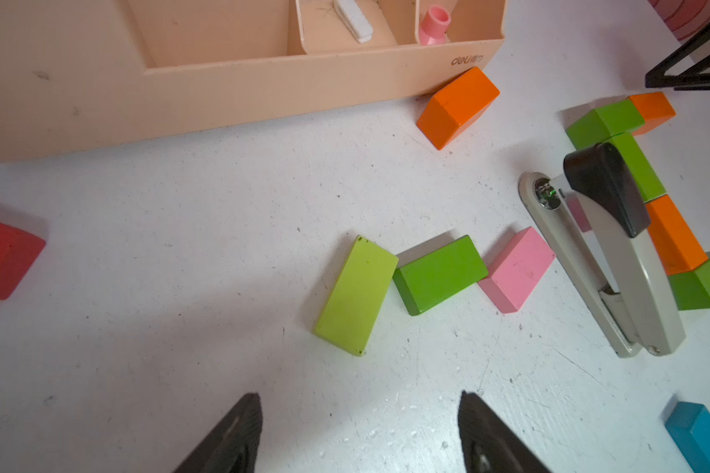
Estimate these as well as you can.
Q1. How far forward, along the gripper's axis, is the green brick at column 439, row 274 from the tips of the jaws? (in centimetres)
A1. The approach-axis offset between the TCP and the green brick at column 439, row 274 is 9.0 cm.

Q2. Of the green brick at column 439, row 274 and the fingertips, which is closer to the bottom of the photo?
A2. The fingertips are nearer the bottom of the photo than the green brick at column 439, row 274.

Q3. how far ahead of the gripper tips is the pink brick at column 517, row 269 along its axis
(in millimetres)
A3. Moving straight along its axis, the tool tip reaches the level of the pink brick at column 517, row 269 after 106 mm.

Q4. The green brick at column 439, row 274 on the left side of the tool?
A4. no

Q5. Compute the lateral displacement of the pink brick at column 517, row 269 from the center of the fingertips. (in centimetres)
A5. With respect to the gripper tips, the lateral displacement of the pink brick at column 517, row 269 is 11.0 cm to the right.

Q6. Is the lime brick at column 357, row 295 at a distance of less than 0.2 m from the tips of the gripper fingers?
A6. yes

